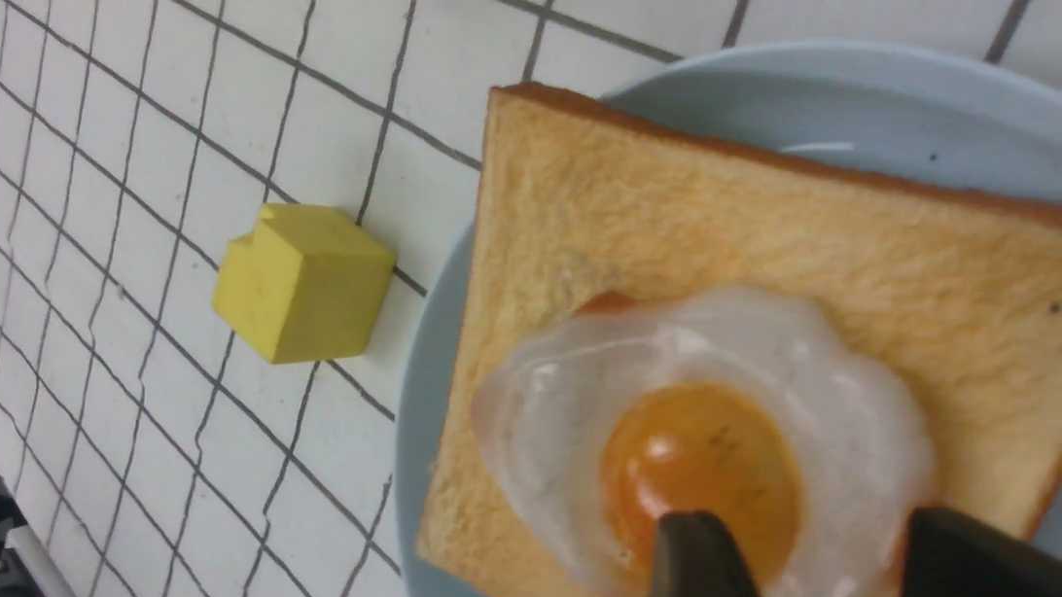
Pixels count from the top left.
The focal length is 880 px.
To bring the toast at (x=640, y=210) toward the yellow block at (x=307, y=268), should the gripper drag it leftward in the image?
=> yes
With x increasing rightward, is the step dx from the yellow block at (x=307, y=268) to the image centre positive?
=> yes
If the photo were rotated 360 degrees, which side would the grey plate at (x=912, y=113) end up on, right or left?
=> right
